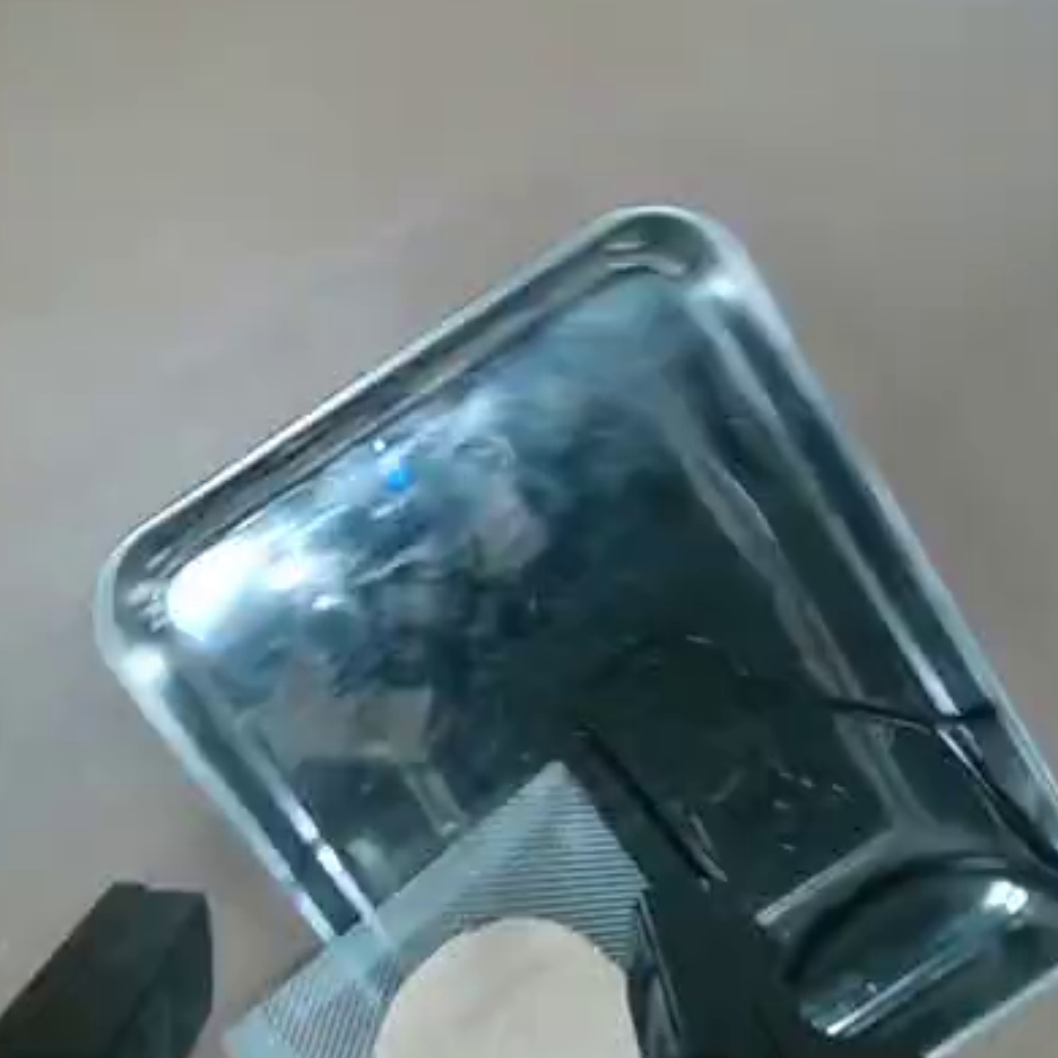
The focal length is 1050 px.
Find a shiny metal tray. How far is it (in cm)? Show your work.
Location: (590, 514)
Edges: (288, 886), (902, 518)
Size in pixels = sqrt((902 - 288)^2 + (886 - 518)^2) = 716 px
Actual size ≈ 20.5 cm
Depth = focal length * actual size / size in pixels = 1050 * 20.5 / 716 = 30.1 cm
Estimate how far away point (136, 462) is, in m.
0.303
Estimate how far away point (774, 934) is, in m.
0.330
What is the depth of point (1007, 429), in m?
0.318
